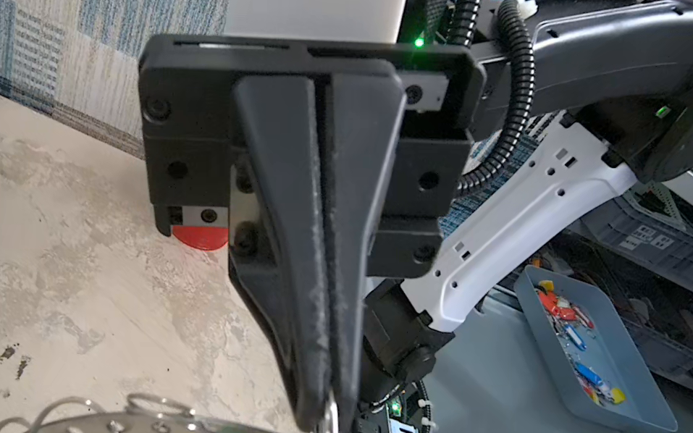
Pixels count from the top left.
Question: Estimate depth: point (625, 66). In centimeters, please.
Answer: 35 cm

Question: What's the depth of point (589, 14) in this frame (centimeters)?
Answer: 35 cm

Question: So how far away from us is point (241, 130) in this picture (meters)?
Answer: 0.13 m

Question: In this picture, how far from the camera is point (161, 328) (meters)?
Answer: 0.49 m

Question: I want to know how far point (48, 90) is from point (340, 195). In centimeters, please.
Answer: 74 cm

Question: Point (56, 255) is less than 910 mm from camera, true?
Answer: yes

